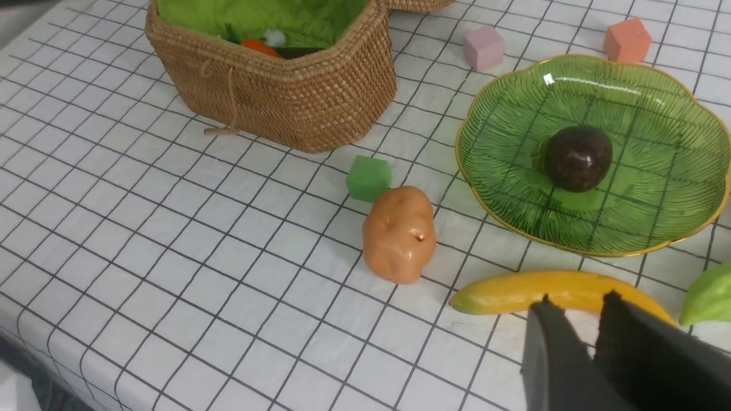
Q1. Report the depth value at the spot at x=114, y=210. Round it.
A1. 0.59 meters

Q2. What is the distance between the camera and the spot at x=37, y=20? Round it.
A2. 0.85 meters

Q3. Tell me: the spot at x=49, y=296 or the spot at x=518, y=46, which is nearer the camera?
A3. the spot at x=49, y=296

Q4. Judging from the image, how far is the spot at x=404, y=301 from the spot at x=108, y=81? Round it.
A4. 0.55 meters

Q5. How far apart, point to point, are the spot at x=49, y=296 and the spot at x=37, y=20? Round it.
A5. 0.56 meters

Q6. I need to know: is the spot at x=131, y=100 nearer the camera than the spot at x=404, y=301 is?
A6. no

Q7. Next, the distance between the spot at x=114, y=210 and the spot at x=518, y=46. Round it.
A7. 0.52 meters

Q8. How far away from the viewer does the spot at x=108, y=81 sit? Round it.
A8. 0.73 meters

